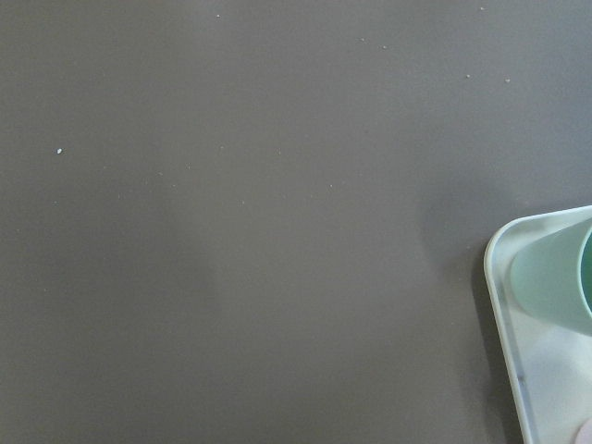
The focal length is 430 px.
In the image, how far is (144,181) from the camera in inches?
11.69

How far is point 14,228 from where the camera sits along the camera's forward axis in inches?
11.26

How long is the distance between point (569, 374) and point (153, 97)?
0.350 meters

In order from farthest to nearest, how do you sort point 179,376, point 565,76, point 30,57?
point 565,76 > point 30,57 > point 179,376

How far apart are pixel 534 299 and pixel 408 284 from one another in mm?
78

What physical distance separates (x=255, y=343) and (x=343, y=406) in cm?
7.2

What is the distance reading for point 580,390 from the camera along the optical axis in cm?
29.6

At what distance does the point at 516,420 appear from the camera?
29.2cm

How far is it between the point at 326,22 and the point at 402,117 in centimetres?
9.2

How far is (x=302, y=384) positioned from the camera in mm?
285

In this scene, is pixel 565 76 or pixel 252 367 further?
pixel 565 76

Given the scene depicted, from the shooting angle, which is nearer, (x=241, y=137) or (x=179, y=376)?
(x=179, y=376)

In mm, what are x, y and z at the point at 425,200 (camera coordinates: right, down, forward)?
(92, -17, 310)

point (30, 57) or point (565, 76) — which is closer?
point (30, 57)

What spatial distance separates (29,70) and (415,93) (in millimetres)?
278

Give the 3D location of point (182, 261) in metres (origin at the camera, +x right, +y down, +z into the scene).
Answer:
(-0.077, 0.025, 0.291)

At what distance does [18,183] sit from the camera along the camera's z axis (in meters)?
0.290

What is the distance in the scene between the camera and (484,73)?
0.328 meters

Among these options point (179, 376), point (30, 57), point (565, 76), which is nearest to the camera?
point (179, 376)

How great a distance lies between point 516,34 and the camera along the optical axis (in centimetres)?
33.5

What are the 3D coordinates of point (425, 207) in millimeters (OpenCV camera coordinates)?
(92, -12, 309)

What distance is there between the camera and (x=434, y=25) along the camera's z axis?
33.0 cm

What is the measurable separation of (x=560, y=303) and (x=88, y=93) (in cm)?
33.2
